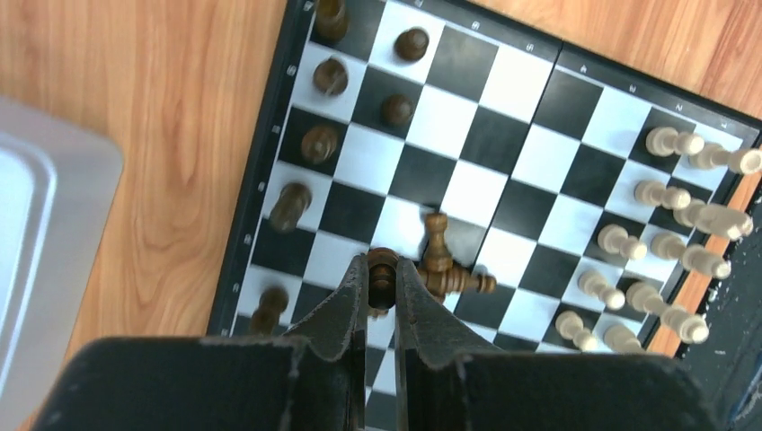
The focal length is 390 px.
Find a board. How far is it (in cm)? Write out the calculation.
Position in the image: (526, 148)
Edges: (247, 163), (733, 188)
Apparent span = √((733 − 247)² + (188 − 163)²) = 487 px
True span ≈ 29.1 cm
Depth = focal length × true span ÷ apparent span = 390 × 29.1 ÷ 487 = 23.3 cm
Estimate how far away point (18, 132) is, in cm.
17.1
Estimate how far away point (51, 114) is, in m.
0.21
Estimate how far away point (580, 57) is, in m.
0.21
